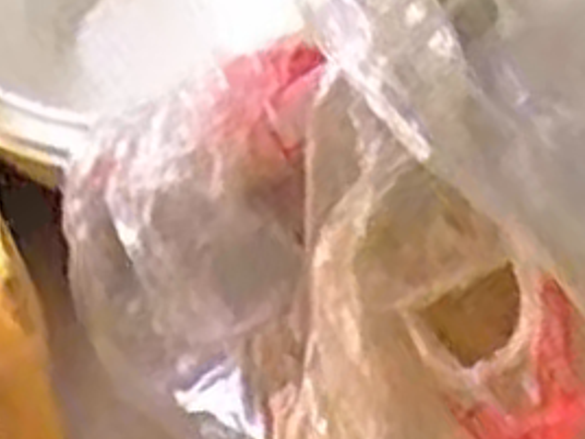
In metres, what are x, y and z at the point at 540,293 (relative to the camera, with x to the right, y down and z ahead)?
(0.098, 0.030, 0.634)

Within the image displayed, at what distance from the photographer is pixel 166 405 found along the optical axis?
27.21 inches

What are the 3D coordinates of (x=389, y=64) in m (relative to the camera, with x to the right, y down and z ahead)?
(0.039, -0.063, 0.643)

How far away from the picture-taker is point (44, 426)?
65.0 centimetres

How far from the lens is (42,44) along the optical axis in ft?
2.846

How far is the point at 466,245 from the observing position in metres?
0.661

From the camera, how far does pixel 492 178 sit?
0.657 meters

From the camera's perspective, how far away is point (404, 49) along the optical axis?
25.84 inches

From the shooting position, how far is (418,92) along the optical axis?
0.644m

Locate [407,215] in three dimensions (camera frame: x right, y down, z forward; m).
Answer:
(0.047, -0.002, 0.650)

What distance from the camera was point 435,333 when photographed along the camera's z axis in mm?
670

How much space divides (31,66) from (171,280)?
237mm

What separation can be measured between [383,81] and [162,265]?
122 millimetres

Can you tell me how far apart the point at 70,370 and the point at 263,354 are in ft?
0.280

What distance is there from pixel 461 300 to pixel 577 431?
0.264ft

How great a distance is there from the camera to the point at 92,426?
0.692 metres

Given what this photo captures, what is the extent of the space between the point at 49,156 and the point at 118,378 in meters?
0.111

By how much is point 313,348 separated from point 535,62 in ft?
0.563
